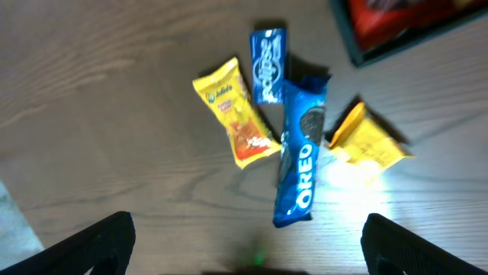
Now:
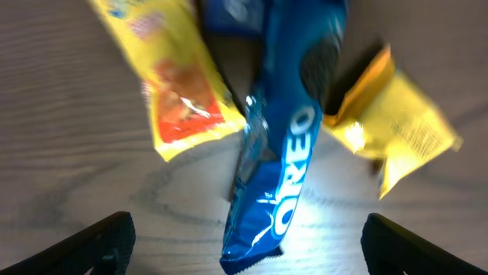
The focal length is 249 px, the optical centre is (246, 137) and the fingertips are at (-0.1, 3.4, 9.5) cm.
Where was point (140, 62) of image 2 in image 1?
[224, 122]
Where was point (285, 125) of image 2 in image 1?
[297, 153]
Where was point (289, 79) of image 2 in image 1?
[295, 130]
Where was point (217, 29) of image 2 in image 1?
[260, 104]
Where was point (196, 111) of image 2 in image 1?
[253, 144]
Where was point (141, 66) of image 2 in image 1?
[224, 123]
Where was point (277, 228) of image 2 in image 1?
[300, 204]
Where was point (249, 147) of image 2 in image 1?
[284, 161]
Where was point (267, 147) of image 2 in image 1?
[291, 163]
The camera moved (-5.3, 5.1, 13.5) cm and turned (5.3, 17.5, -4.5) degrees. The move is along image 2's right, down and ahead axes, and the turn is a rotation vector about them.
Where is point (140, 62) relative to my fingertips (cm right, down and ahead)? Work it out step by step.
Same point in image 1: (224, 122)
Lens distortion: small
Without the rotation = (224, 122) rotated by (-5.3, -17.5, 4.5) degrees = (143, 140)
Shift in y = 140 - 62 = 78 px
Pixels from centre = 140 - 137 = 3 px
Depth = (focal length × move down - pixels from centre × move ahead) / shift = (249 × 5.1 - 3 × 13.5) / 78 = (1269.9 - 40.5) / 78 = 1229.4 / 78 = 15.8 cm
Right of the camera = (x - centre x) × depth / focal length = (140 - 246) × 15.8 / 249 = -6.7 cm
Down from the camera = (y - centre y) × depth / focal length = (62 - 137) × 15.8 / 249 = -4.8 cm
Offset = (right, down, depth) - fingertips = (-6.7, -4.8, 15.8) - (-0.1, 3.4, 9.5) = (-6.6, -8.2, 6.3) cm
Between the fingers? no
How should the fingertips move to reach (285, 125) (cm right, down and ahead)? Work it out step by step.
Same point in image 1: (297, 153)
Lens distortion: small
Without the rotation = (297, 153) rotated by (-5.3, -17.5, 4.5) degrees = (218, 177)
Shift in x = 218 - 285 = -67 px
Pixels from centre = 218 - 246 = -28 px
Depth = (focal length × move right - pixels from centre × move ahead) / shift = (249 × (-5.3) - (-28) × 13.5) / (-67) = (-1319.7 - (-378)) / (-67) = -941.7 / (-67) = 14.1 cm
Right of the camera = (x - centre x) × depth / focal length = (285 - 246) × 14.1 / 249 = 2.2 cm
Down from the camera = (y - centre y) × depth / focal length = (125 - 137) × 14.1 / 249 = -0.7 cm
Offset = (right, down, depth) - fingertips = (2.2, -0.7, 14.1) - (-0.1, 3.4, 9.5) = (2.3, -4.1, 4.6) cm
Between the fingers? no
